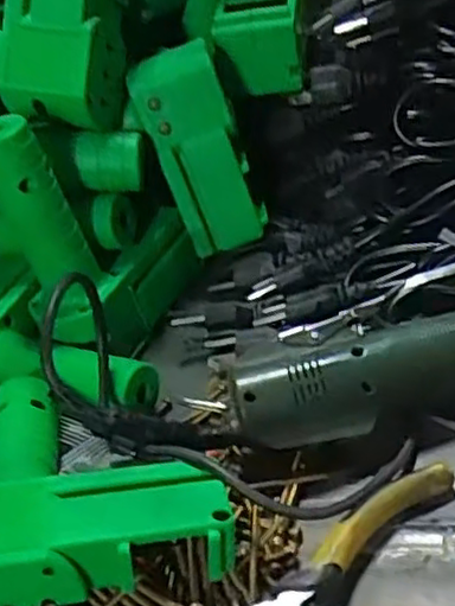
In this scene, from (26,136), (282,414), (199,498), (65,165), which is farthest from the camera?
(65,165)

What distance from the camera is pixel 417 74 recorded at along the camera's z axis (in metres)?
0.48

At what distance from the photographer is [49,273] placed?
18.19 inches

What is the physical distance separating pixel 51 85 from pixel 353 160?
188 millimetres

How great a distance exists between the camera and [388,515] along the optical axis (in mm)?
333

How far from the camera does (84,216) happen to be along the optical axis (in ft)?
1.55

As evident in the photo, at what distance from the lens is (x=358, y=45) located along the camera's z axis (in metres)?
0.51

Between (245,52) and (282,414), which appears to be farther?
(245,52)

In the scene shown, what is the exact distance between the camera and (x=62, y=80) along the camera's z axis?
1.480 ft

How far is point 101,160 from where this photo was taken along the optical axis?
1.533ft

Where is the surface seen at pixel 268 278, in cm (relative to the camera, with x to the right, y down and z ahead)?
(2.5, -1.5, 49.1)

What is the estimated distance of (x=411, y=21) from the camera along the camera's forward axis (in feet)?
1.60

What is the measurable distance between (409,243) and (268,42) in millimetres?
147

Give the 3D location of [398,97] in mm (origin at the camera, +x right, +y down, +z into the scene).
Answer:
(105, -125, 500)

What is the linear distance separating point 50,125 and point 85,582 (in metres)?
0.26

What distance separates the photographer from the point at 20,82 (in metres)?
0.46

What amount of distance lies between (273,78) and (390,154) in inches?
3.36

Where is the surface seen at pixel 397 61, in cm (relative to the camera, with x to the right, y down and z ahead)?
(10.4, -14.5, 49.8)

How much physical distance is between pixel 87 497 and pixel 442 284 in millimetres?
219

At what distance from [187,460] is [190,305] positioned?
0.18 metres

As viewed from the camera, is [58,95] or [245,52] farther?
[245,52]

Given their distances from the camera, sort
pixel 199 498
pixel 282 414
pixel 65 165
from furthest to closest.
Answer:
pixel 65 165 > pixel 282 414 > pixel 199 498

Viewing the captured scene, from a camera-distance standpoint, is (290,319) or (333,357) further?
(290,319)
